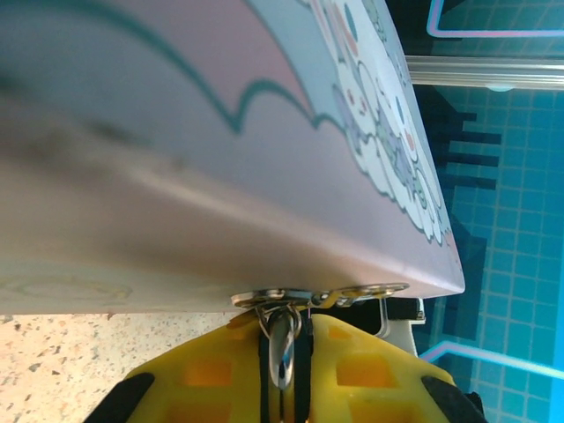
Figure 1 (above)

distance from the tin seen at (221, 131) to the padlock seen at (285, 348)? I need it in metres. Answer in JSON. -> {"answer_m": 0.043}
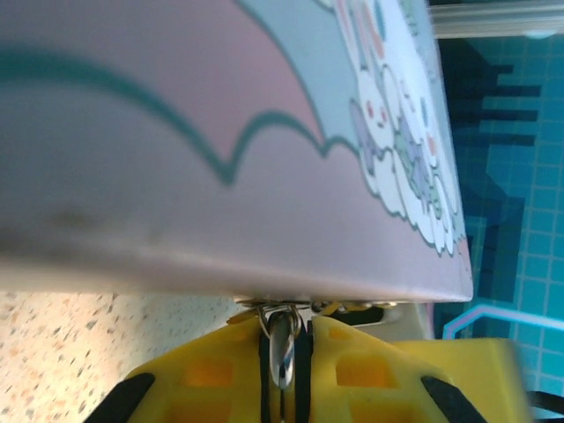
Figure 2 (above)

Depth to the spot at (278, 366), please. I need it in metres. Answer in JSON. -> {"answer_m": 0.063}
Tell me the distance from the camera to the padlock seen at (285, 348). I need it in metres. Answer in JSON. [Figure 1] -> {"answer_m": 0.065}
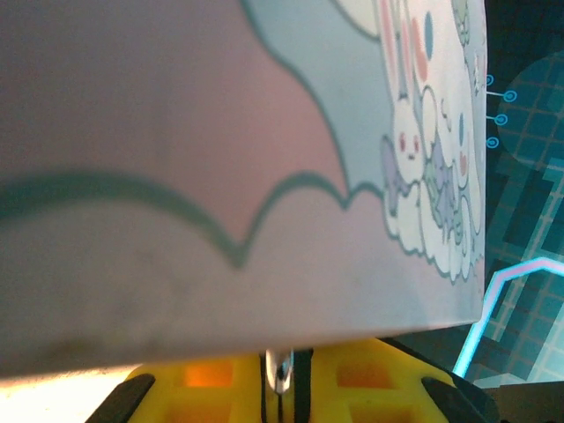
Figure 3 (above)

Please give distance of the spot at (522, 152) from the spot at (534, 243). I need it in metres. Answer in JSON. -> {"answer_m": 0.143}
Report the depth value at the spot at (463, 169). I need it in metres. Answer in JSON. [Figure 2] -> {"answer_m": 0.607}
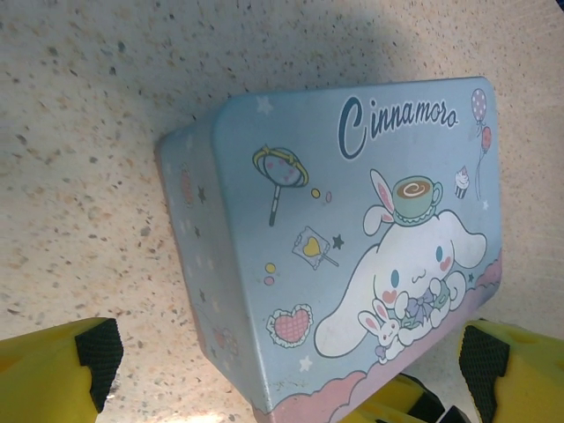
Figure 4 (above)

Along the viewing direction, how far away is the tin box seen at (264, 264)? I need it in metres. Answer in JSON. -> {"answer_m": 0.116}
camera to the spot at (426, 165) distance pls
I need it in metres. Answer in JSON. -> {"answer_m": 0.160}
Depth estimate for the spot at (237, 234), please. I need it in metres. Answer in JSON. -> {"answer_m": 0.109}
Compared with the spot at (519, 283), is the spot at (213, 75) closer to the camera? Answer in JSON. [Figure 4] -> {"answer": true}
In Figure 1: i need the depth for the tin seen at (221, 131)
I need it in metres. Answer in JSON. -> {"answer_m": 0.046}
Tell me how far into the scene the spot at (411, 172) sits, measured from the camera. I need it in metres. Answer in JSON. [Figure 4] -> {"answer_m": 0.154}
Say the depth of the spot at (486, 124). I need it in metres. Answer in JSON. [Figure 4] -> {"answer_m": 0.189}
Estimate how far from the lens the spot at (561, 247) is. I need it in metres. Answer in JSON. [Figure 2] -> {"answer_m": 0.545}
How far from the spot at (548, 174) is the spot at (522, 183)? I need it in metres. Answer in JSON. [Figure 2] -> {"answer_m": 0.040}
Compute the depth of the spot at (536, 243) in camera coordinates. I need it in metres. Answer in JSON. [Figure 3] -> {"answer_m": 0.524}
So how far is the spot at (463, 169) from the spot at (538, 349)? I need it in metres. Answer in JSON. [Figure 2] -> {"answer_m": 0.312}
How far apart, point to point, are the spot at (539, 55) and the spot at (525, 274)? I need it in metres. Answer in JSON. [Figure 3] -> {"answer_m": 0.335}
